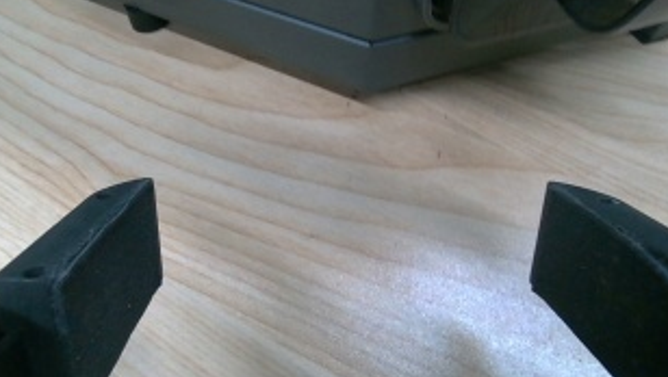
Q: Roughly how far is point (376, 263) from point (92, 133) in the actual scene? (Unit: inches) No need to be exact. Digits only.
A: 4
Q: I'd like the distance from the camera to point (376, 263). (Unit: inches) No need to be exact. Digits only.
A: 5
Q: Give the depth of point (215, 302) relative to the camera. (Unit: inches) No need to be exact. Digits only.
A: 4
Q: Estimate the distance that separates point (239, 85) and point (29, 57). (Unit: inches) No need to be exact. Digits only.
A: 3
